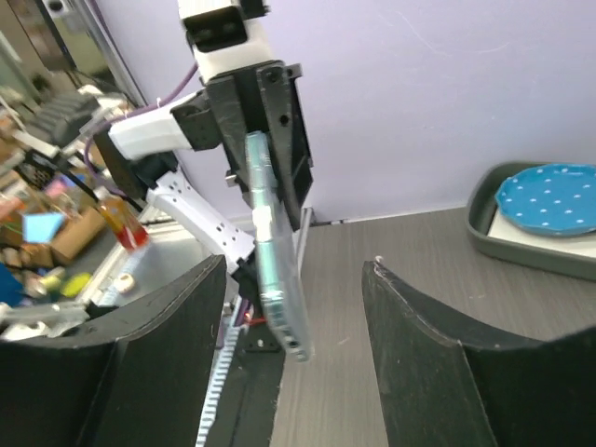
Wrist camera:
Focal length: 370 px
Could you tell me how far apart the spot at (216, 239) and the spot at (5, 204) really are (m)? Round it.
2.90m
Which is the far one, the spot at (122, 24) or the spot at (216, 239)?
the spot at (122, 24)
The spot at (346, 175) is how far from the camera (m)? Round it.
0.86m
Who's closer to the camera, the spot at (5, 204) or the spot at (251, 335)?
the spot at (251, 335)
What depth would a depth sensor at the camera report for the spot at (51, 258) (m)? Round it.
2.54m
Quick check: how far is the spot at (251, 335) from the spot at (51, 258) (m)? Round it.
2.49m
